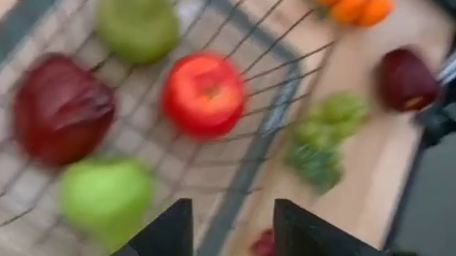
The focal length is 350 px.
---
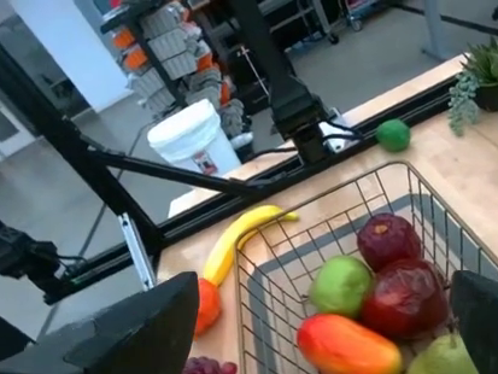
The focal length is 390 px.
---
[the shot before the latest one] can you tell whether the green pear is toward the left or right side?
Left.

